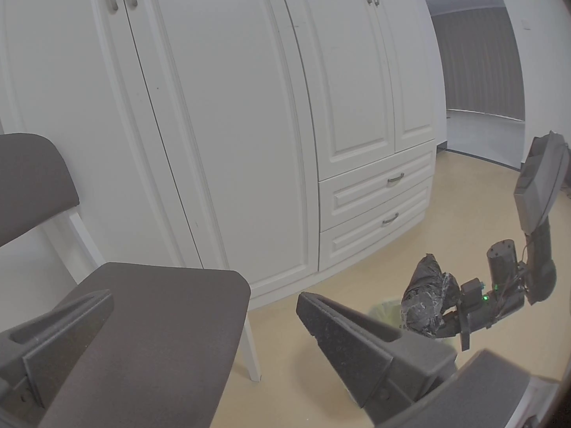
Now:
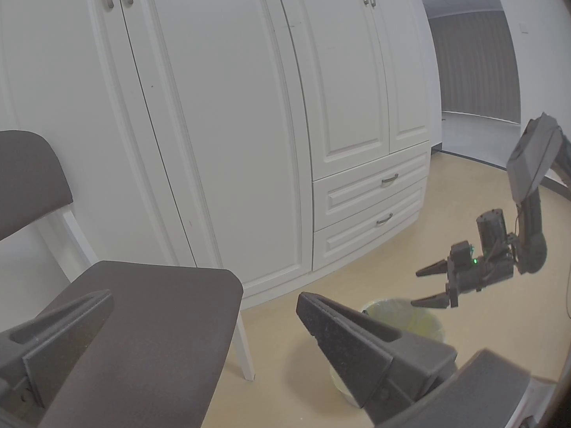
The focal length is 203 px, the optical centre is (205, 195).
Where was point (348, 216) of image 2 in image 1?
[354, 216]
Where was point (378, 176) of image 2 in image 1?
[384, 176]
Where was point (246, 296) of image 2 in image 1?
[253, 296]
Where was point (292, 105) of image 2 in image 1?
[297, 106]
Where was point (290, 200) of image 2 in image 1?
[296, 200]
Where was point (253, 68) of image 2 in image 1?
[257, 69]
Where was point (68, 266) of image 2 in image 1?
[74, 268]
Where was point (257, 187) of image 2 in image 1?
[263, 188]
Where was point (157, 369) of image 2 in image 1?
[165, 370]
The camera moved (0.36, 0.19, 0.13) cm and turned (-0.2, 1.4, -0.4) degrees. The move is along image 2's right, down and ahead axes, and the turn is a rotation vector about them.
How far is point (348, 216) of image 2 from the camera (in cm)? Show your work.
Same point in image 1: (354, 216)
Lens distortion: too large to triangulate
Estimated depth ≈ 64.2 cm
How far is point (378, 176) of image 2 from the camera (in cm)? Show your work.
Same point in image 1: (384, 176)
Lens distortion: too large to triangulate
Estimated depth ≈ 61.3 cm
